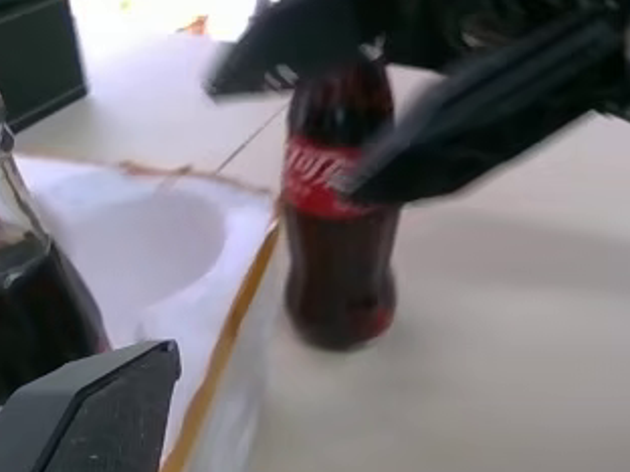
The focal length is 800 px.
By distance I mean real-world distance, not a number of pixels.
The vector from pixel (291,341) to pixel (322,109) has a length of 12 cm.
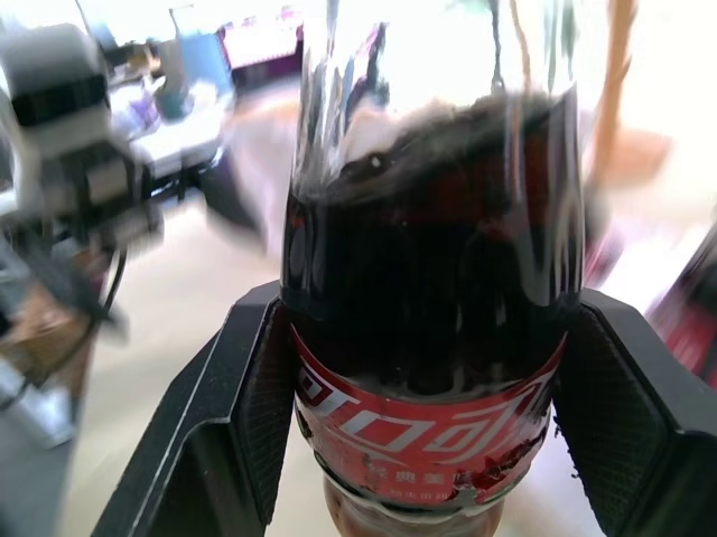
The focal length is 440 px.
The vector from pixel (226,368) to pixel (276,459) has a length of 2 cm.
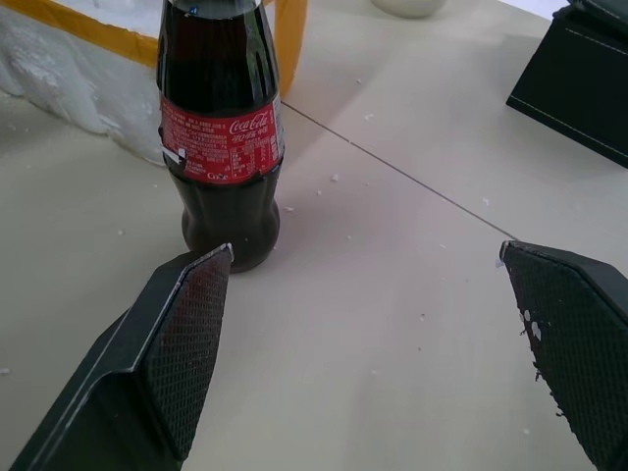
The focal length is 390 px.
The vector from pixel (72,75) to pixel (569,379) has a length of 28 cm.
